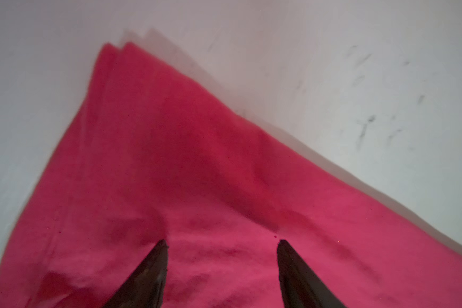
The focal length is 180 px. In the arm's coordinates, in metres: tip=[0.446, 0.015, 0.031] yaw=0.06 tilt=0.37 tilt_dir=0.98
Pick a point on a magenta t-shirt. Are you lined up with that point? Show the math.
Magenta t-shirt: at (186, 159)
Spot straight below the gripper: (214, 236)
Offset right in the image ≈ -0.015 m
Offset up in the image ≈ 0.045 m
Image right, in the arm's axes = (cos(yaw), sin(yaw)) = (cos(0.06), sin(0.06)) = (0.998, 0.060)
Image up, in the arm's axes = (-sin(yaw), cos(yaw)) = (-0.060, 0.998)
Move = offset right · image right + offset up · image up = -0.015 · (0.998, 0.060) + 0.045 · (-0.060, 0.998) = (-0.018, 0.044) m
Target = tip + move = (0.446, 0.015) + (-0.018, 0.044) = (0.428, 0.059) m
Distance to move = √((-0.018)² + 0.044²) = 0.048 m
Lined up (within 0.02 m)? 0.048 ≥ 0.02, so no
